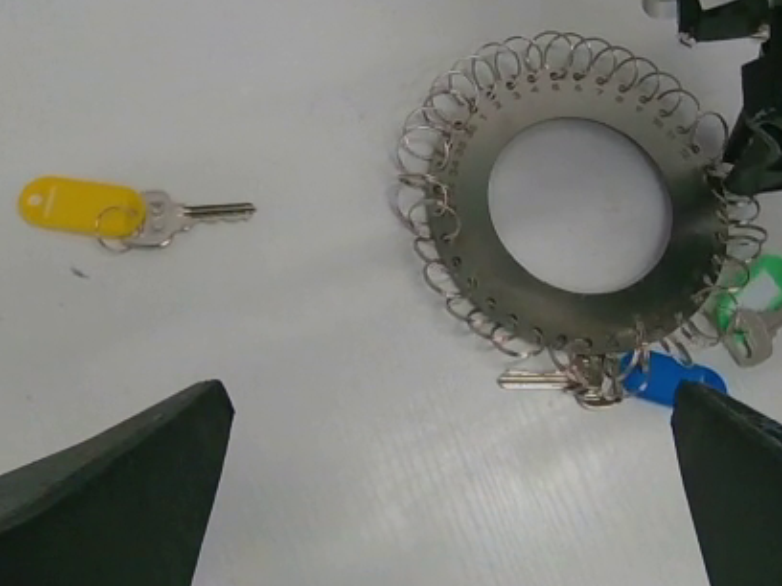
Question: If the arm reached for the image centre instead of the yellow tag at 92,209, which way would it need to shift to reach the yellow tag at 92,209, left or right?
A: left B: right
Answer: A: left

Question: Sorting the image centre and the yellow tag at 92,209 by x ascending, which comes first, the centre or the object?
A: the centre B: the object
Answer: B: the object

